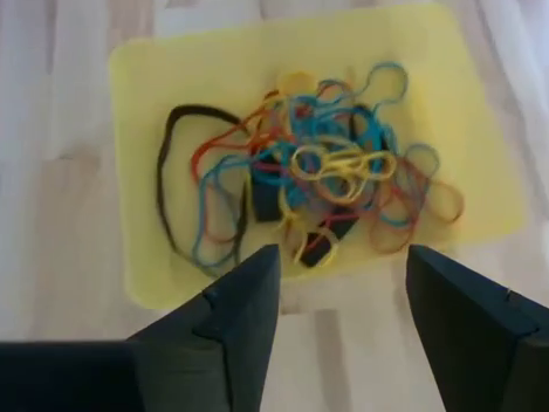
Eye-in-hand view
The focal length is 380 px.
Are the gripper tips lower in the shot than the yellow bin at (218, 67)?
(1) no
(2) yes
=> (2)
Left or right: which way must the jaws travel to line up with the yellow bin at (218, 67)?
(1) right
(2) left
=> (2)
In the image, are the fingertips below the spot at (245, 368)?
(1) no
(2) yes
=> (1)
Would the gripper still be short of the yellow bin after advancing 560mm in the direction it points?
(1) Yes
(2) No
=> (2)
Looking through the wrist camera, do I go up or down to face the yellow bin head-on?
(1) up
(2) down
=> (1)
